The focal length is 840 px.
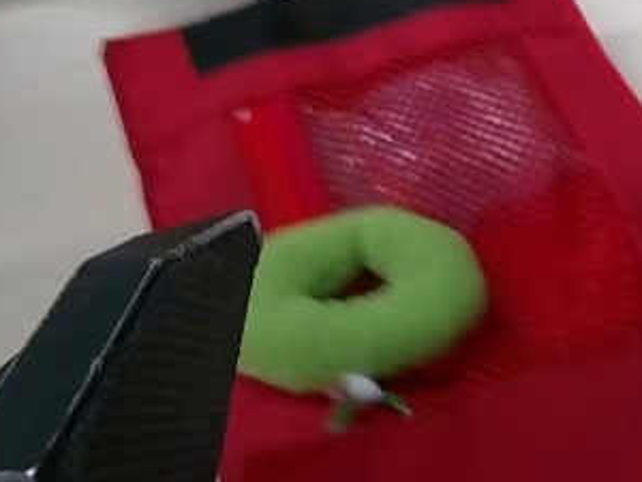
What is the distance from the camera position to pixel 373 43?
0.304m

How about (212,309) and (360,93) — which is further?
(360,93)

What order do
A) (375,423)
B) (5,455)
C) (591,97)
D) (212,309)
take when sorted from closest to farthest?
(5,455)
(212,309)
(375,423)
(591,97)

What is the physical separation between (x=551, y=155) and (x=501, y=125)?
21 millimetres

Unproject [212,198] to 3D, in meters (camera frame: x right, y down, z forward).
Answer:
(-0.034, -0.014, 0.278)

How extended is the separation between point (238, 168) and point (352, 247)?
60mm

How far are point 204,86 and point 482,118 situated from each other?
3.93 inches

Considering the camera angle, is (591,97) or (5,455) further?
(591,97)

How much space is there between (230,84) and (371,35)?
0.054 metres

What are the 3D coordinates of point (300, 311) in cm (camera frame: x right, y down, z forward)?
(-0.5, 1.8, 22.4)

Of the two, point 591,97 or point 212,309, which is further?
point 591,97

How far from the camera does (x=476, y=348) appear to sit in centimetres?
23.3

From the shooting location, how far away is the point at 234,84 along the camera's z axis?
301mm

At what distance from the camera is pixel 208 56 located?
31.3cm

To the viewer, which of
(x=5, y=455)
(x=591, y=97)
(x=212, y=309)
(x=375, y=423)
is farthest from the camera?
(x=591, y=97)

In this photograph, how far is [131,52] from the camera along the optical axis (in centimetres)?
32.7

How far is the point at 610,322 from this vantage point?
0.765ft

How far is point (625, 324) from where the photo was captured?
23.2cm

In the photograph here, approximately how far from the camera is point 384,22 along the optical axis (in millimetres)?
310

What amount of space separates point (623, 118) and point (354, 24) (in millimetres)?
106

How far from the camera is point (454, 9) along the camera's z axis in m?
0.312

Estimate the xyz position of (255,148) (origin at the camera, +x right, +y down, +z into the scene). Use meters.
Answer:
(-0.021, -0.031, 0.283)

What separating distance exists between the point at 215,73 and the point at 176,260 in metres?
0.237
